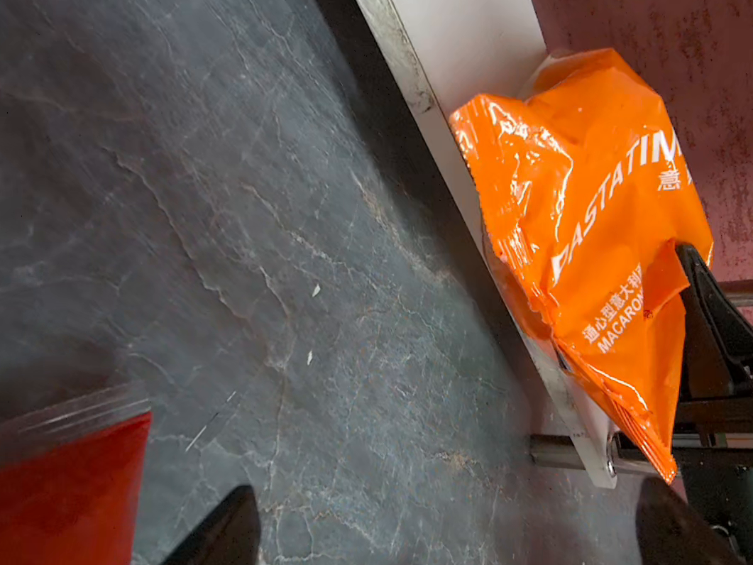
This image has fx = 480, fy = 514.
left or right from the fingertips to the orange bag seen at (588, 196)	Right
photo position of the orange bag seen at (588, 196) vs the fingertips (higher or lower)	Higher
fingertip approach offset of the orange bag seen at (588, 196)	0.15 metres
